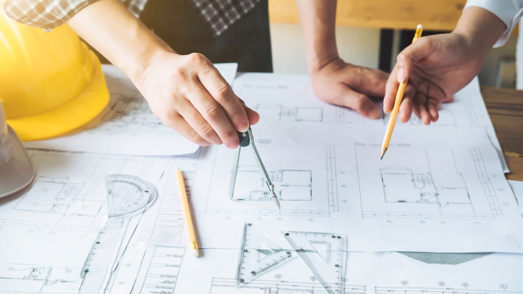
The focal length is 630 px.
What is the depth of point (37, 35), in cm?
85.3
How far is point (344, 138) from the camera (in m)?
0.89
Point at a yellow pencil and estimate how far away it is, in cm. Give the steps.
Pixel: (397, 103)
Edge pixels: (381, 158), (420, 24)
Size in pixels = sqrt((420 - 381)^2 + (158 - 24)^2) = 140 px
True size ≈ 17.5 cm
Depth = focal length * true size / size in pixels = 630 * 17.5 / 140 = 78.8 cm
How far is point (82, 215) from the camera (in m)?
0.79
